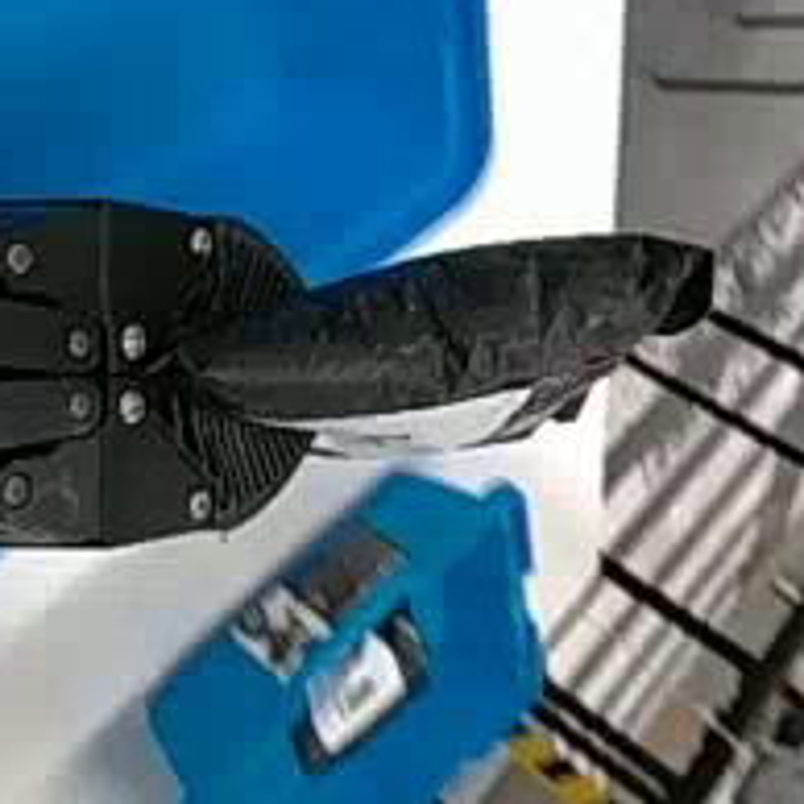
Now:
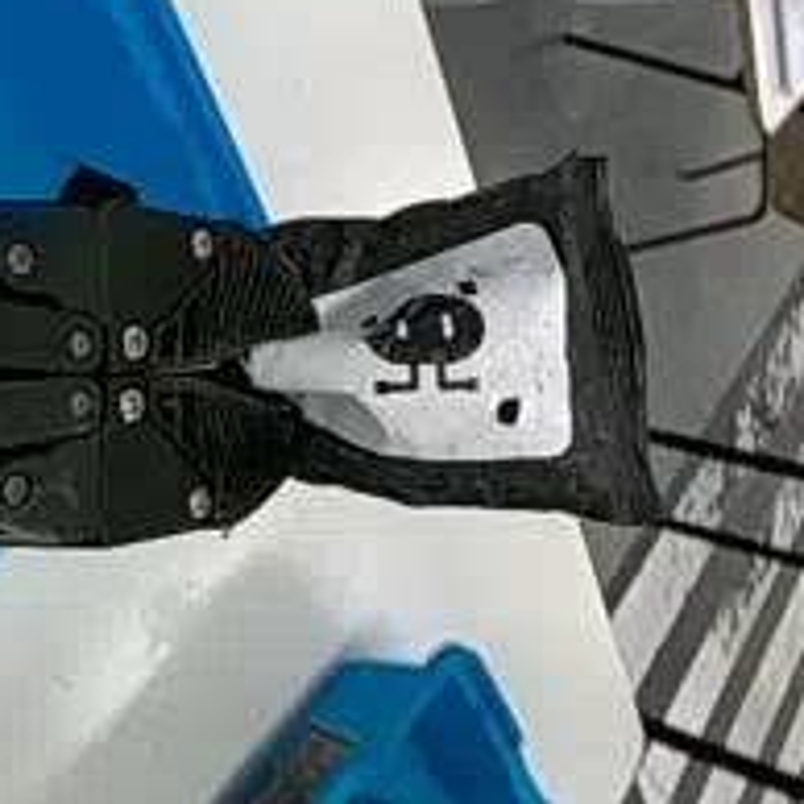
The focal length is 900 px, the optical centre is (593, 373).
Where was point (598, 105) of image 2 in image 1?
out of view
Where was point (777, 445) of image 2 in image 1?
[747, 308]
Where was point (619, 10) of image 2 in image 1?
out of view
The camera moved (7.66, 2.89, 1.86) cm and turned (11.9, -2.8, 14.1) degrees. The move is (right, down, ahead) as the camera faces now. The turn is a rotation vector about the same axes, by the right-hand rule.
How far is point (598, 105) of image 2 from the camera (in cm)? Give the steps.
Same point in image 1: out of view, so can't triangulate
Depth by eye ~ 203.6 cm
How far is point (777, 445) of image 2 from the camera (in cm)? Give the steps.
Same point in image 1: (747, 308)
Lens distortion: small
Corrected for the turn = (747, 308) rotated by (-11.9, 2.8, -14.1) degrees = (795, 453)
Disparity in x = 795 - 777 = 18 px
Pixels from centre = 795 - 593 = 202 px
Depth = (focal length * move right - pixels from centre * move ahead) / disparity = (900 * 7.66 - 202 * 1.86) / 18 = (6894 - 375.72) / 18 = 6518.28 / 18 = 362.1 cm
